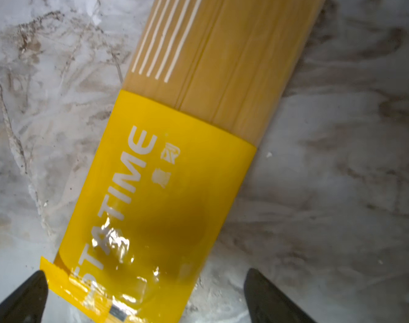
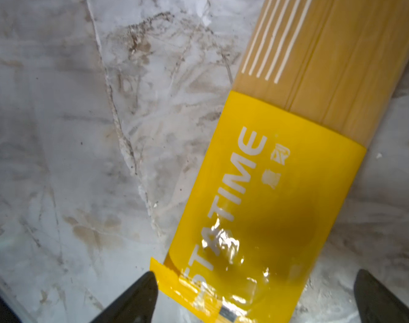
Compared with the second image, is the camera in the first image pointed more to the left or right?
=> right
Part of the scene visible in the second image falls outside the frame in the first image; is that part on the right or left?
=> left
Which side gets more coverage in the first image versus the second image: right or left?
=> right
